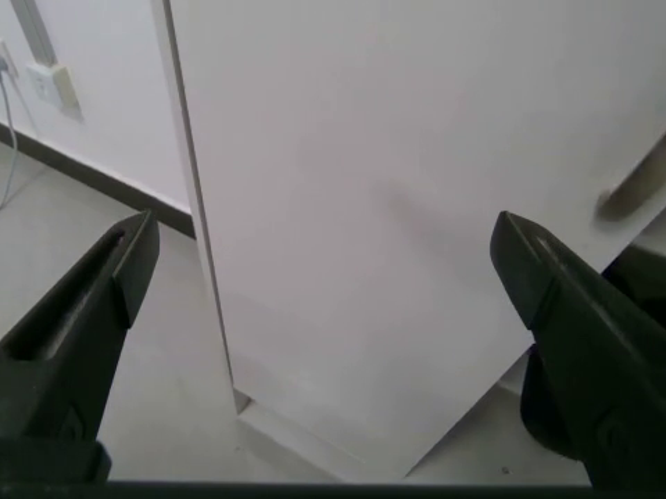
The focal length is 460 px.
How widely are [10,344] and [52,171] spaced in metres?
1.178

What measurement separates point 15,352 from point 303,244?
0.274 meters

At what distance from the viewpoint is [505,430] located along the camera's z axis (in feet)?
2.165

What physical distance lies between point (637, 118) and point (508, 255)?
11.6cm

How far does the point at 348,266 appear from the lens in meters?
0.340

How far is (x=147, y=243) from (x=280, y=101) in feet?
0.565

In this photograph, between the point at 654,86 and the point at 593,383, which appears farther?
the point at 654,86

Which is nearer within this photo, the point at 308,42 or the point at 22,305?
the point at 308,42

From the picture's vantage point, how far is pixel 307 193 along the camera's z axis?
305 millimetres

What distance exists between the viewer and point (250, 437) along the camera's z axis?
2.492ft

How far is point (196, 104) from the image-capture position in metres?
0.291

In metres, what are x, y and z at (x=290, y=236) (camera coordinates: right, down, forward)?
(-0.033, -0.010, 0.346)

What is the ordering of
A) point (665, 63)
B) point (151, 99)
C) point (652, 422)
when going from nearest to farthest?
point (652, 422)
point (665, 63)
point (151, 99)

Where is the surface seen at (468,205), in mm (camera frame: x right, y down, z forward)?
(74, -24, 257)

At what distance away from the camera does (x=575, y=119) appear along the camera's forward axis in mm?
204

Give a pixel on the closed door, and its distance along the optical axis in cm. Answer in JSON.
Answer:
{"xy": [383, 208], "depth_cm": 28.5}

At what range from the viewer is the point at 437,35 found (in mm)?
203

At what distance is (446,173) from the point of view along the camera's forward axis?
0.817ft
